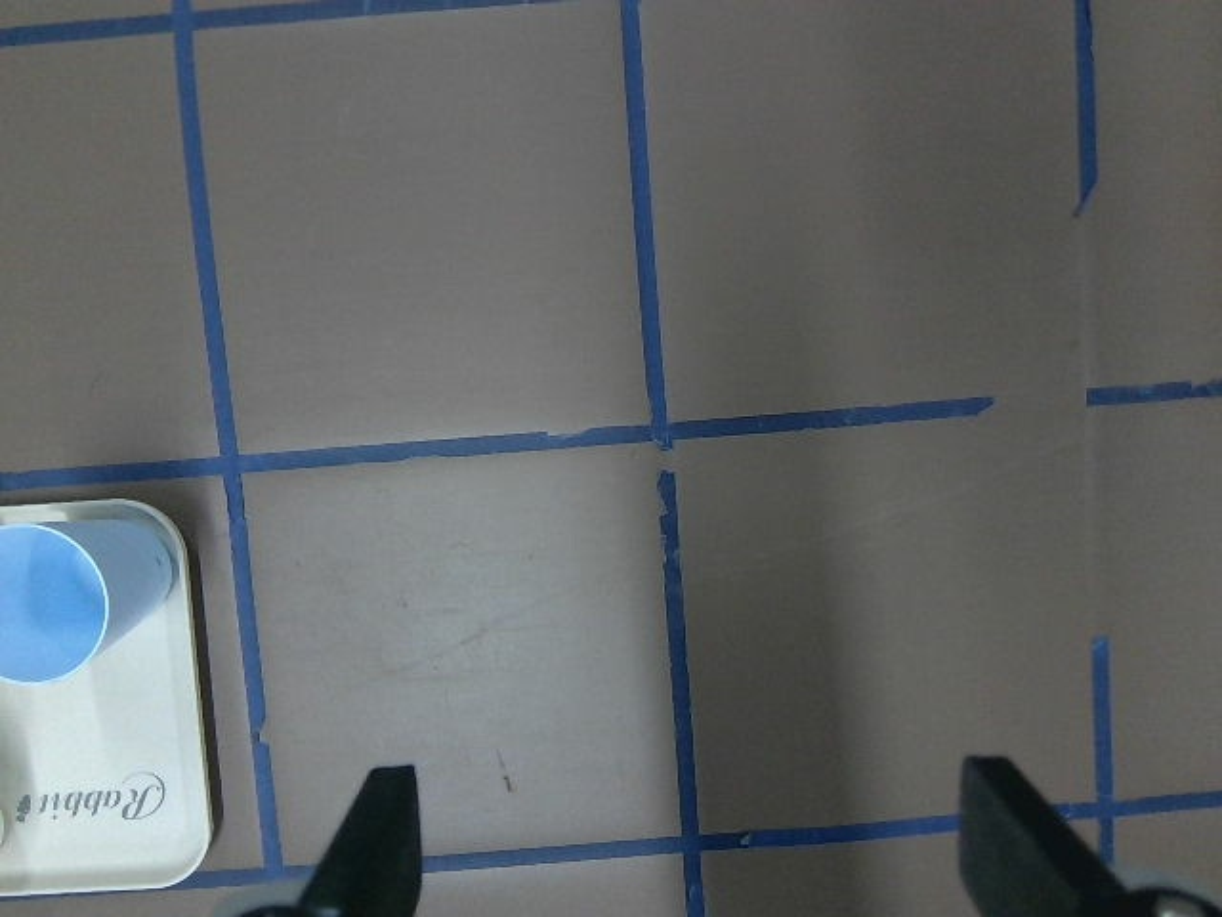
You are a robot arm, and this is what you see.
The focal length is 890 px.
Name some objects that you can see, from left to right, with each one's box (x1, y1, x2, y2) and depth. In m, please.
1. white tray: [0, 501, 212, 896]; 0.505 m
2. blue plastic cup: [0, 520, 174, 686]; 0.485 m

